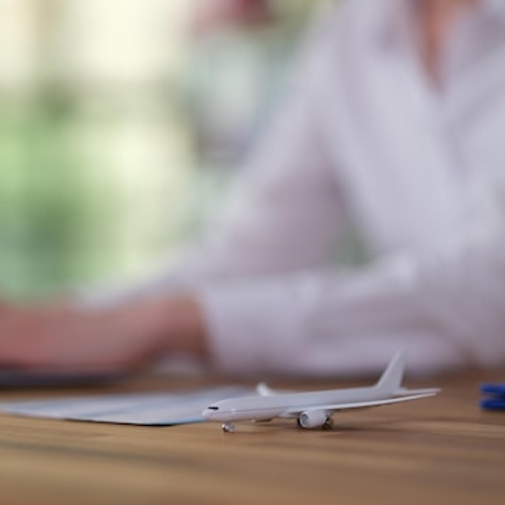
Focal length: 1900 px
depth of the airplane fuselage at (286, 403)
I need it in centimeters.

~89.2 cm

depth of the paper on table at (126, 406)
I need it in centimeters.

~100.2 cm

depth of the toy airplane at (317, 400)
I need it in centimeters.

~90.4 cm

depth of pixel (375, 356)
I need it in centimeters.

~139.1 cm

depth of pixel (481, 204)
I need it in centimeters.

~141.8 cm

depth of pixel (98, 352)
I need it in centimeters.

~131.2 cm

